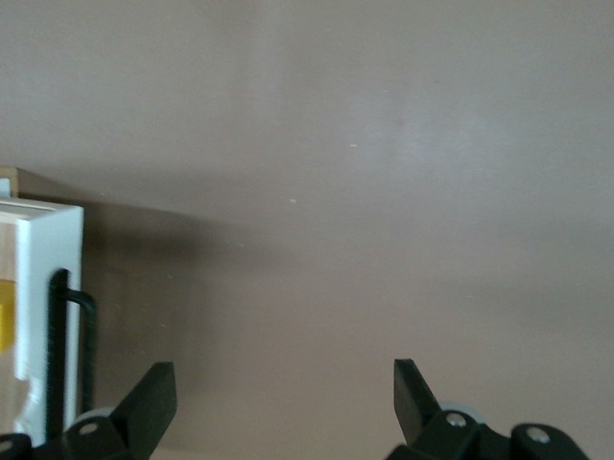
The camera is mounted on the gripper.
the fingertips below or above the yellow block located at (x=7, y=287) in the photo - Below.
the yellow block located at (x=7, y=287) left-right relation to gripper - Left.
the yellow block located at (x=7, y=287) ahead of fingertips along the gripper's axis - 0.20m.
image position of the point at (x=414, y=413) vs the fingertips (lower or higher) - Lower.
